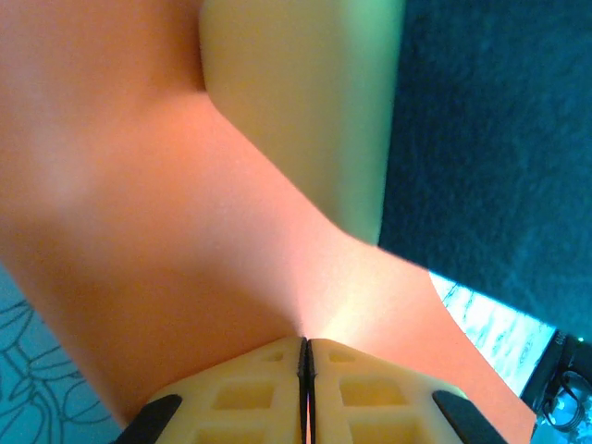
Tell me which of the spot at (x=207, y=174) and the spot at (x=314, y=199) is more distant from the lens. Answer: spot at (x=207, y=174)
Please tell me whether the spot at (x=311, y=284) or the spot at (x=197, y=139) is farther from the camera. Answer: spot at (x=311, y=284)
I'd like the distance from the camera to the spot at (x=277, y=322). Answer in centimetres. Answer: 9
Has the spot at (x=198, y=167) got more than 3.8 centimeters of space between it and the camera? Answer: Yes.
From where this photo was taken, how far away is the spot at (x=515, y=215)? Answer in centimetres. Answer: 3
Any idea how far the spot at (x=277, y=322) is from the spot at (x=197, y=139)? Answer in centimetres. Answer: 5
